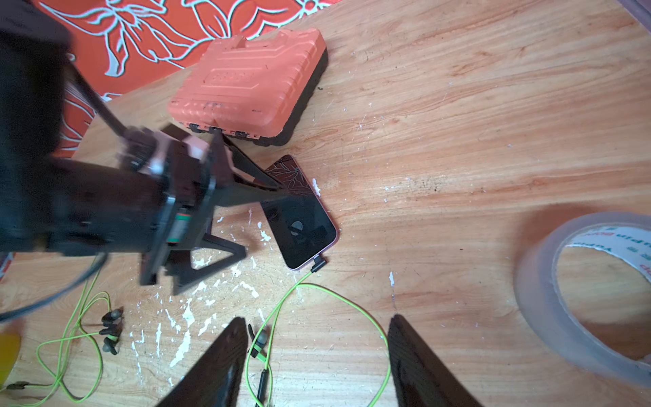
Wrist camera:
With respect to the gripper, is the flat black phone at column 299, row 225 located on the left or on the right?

Should be left.

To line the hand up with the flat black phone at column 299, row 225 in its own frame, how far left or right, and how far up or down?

You'd move 0.025 metres left and 0.066 metres down.

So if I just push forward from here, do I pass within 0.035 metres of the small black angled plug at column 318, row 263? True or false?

false

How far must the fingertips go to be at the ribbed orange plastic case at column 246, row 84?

I estimate 0.362 metres.

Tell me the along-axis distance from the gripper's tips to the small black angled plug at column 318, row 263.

0.137 metres in the pointing direction.

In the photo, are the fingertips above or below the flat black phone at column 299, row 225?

In the photo, the fingertips are below the flat black phone at column 299, row 225.

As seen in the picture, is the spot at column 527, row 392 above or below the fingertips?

The spot at column 527, row 392 appears below the fingertips in the picture.

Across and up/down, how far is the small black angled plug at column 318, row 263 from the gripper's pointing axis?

Shift 0.002 metres left and 0.088 metres down.

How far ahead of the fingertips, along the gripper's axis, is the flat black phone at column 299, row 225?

Around 0.176 metres forward.

